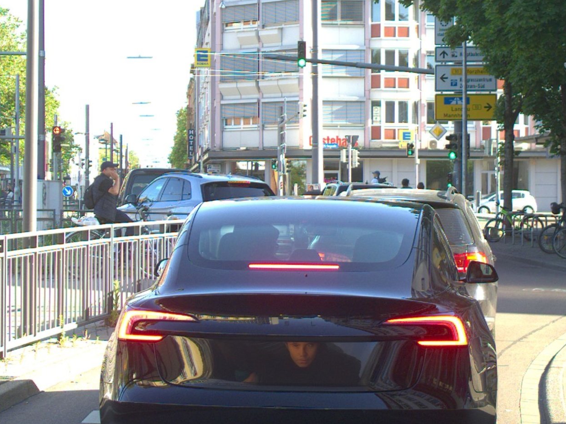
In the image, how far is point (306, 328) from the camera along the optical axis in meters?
6.55

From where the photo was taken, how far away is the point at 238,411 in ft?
21.7

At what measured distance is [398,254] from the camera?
283 inches

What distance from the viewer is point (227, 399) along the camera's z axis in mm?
6713

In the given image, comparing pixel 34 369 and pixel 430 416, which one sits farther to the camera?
pixel 34 369

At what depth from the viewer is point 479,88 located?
48787 mm

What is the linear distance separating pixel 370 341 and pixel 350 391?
0.78 feet

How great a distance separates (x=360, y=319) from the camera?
21.6 feet

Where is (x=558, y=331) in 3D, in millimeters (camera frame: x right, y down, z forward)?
(2805, 1214, 15965)

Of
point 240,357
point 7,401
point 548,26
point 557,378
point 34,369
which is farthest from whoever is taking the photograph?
point 548,26

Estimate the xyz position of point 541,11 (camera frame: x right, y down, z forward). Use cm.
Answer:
(460, -355, 2793)

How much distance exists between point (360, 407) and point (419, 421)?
253 mm

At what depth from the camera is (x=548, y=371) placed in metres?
12.8

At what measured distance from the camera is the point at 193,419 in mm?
6574

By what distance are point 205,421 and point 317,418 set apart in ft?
1.64

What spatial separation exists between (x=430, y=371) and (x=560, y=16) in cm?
2222

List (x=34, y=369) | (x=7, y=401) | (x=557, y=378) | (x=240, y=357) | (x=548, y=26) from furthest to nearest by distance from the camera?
(x=548, y=26) > (x=557, y=378) > (x=34, y=369) > (x=7, y=401) > (x=240, y=357)

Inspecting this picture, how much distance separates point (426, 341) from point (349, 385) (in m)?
0.39

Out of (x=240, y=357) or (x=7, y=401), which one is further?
(x=7, y=401)

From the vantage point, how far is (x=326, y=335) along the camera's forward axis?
21.6 ft

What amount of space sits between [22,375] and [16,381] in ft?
1.02

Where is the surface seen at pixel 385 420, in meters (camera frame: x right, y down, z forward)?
(0.43, 0.87, 6.60)
